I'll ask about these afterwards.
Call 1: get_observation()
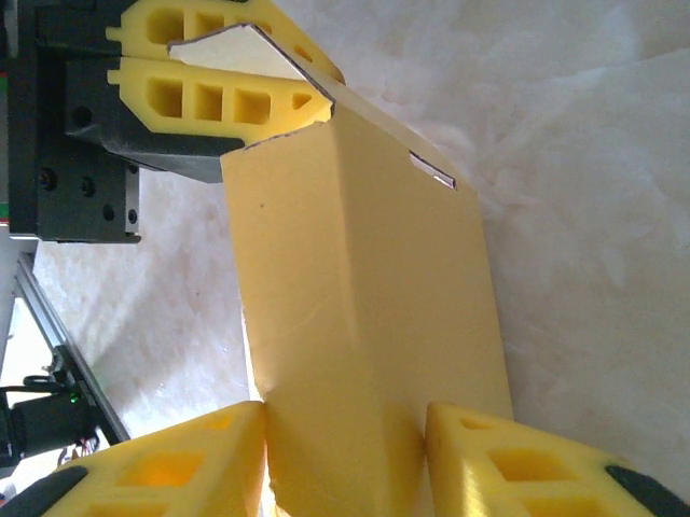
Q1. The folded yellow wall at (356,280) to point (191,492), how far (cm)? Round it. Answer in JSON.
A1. {"value_cm": 4}

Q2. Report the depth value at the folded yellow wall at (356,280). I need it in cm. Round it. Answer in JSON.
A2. {"value_cm": 8}

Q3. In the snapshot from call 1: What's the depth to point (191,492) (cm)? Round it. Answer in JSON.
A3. {"value_cm": 6}

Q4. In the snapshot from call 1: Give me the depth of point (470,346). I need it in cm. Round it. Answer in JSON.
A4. {"value_cm": 14}

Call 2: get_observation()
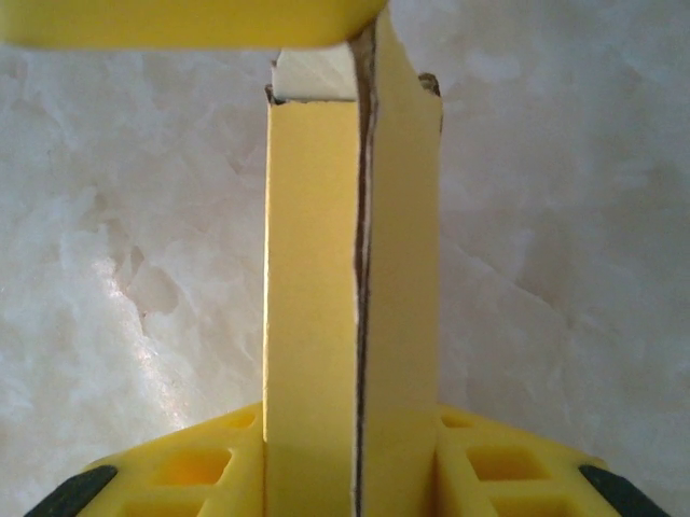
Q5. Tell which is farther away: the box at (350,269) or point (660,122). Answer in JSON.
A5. {"value": "point (660,122)"}

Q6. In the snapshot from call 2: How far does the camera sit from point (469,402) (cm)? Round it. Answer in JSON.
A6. {"value_cm": 19}

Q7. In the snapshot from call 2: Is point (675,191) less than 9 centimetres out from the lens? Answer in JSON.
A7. {"value": false}

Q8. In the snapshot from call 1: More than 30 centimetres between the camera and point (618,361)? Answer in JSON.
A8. {"value": false}

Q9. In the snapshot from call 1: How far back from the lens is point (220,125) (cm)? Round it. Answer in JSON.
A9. {"value_cm": 12}

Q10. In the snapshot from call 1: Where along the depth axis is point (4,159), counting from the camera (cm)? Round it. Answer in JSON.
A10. {"value_cm": 12}

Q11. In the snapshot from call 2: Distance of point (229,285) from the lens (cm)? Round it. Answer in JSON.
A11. {"value_cm": 21}

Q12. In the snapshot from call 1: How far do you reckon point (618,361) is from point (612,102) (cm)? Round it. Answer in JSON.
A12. {"value_cm": 11}

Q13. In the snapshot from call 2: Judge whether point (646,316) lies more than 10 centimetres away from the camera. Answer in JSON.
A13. {"value": true}

